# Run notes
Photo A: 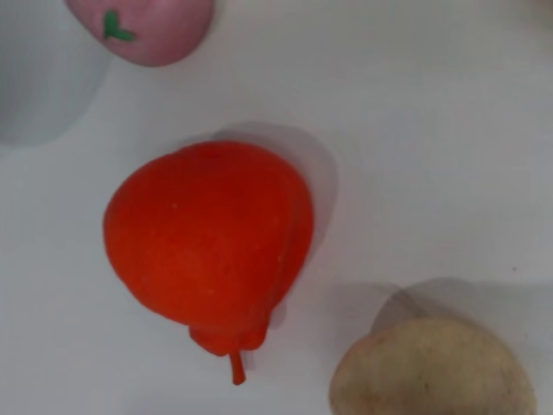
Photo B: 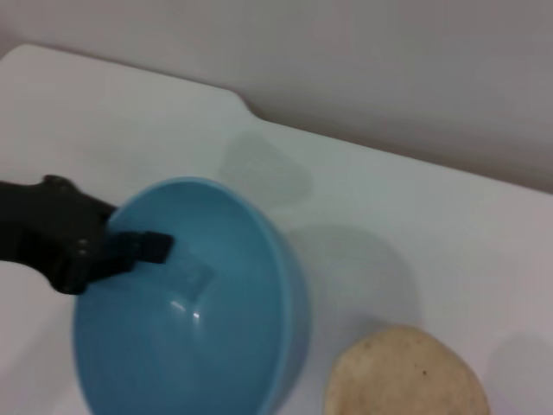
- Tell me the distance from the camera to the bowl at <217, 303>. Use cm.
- 35.3 centimeters
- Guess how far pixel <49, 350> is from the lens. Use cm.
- 43.9 centimeters
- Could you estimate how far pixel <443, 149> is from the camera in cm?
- 45.2 centimeters
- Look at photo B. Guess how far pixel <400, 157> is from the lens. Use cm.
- 43.1 centimeters
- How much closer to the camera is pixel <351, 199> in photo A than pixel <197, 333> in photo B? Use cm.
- 13.2 centimeters
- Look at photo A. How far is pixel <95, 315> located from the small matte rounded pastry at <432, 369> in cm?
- 18.8 centimeters
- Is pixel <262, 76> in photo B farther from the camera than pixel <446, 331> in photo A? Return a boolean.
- true
